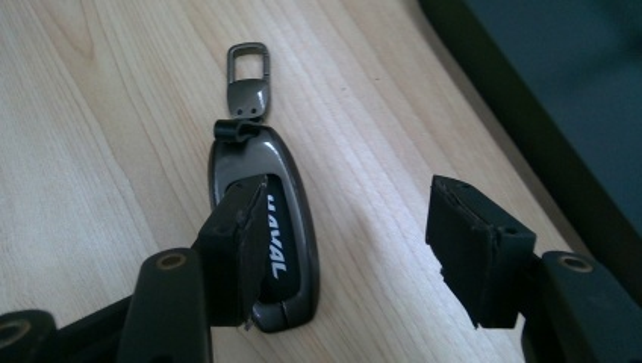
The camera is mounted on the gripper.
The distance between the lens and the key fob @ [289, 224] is 14.1 cm.
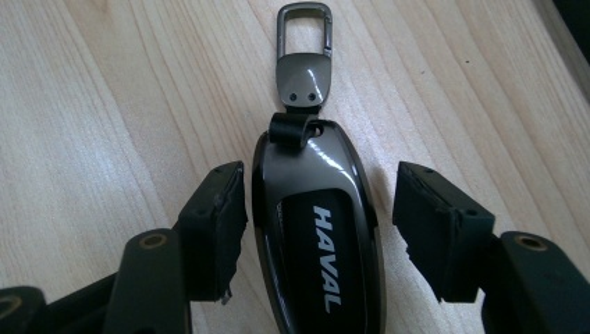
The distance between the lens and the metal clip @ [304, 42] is 12.1 cm.
